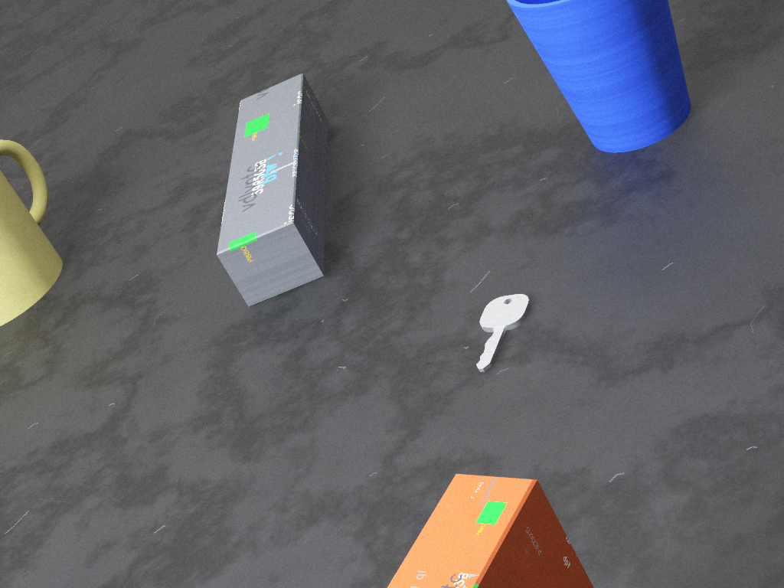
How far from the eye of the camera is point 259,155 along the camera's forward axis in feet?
2.610

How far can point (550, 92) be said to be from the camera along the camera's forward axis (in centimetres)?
78.6

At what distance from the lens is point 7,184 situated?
85.8cm

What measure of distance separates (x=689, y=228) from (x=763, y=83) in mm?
115

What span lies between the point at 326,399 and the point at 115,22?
2.403 feet

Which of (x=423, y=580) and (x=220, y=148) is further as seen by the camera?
(x=220, y=148)

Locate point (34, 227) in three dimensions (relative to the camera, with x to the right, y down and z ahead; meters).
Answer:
(-0.221, -0.041, 0.871)

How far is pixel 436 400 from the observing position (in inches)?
23.69

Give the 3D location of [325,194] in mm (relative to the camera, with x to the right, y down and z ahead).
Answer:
(-38, -57, 803)

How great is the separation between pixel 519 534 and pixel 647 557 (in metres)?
0.101

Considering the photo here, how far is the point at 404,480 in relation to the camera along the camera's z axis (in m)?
0.567

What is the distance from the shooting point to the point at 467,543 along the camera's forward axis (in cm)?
39.1

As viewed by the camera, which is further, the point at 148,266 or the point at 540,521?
the point at 148,266

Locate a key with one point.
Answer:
[500,322]

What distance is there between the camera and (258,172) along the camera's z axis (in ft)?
2.552

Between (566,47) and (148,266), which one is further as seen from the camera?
(148,266)

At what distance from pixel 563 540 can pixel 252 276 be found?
0.349 m

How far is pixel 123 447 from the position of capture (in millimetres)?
682
